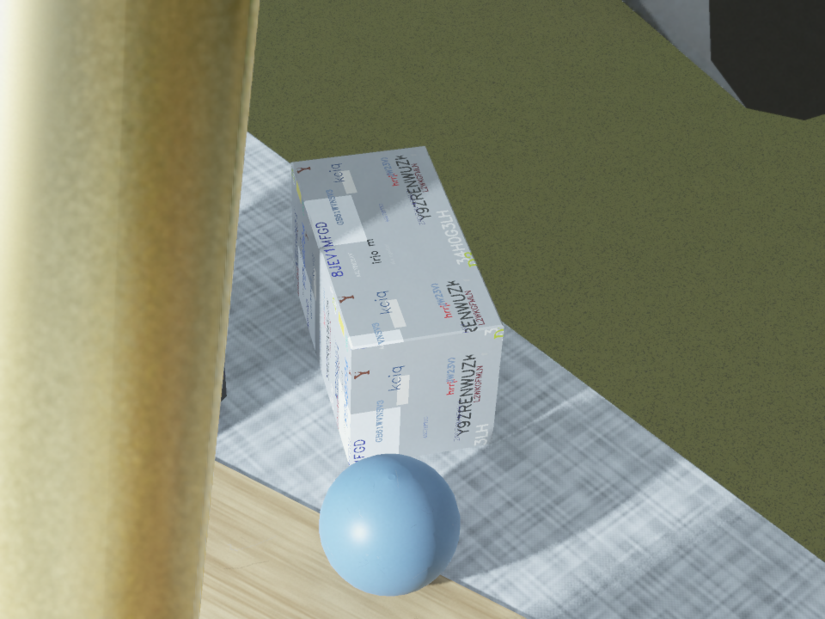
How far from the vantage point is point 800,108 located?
11.50 inches

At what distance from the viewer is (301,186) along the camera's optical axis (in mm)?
699

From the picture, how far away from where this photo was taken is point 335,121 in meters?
2.021

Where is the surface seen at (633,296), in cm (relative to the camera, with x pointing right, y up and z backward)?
(26.0, 1.6, -178.1)

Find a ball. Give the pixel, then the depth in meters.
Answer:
(389, 524), 0.580 meters

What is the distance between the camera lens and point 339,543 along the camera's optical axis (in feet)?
1.929

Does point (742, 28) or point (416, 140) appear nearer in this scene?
point (742, 28)

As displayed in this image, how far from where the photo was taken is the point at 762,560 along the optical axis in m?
0.639

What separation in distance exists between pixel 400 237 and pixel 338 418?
8.6 cm

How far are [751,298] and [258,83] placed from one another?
2.433 ft

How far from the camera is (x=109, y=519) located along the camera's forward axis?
0.309m

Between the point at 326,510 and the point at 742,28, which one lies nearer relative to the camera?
the point at 742,28

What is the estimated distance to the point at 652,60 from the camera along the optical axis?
7.087ft

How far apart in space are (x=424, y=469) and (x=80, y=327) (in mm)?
335

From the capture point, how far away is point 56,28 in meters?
0.237

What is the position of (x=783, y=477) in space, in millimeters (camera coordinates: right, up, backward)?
(386, -175, -1577)

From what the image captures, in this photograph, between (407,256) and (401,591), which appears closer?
(401,591)

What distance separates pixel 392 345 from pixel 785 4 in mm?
368
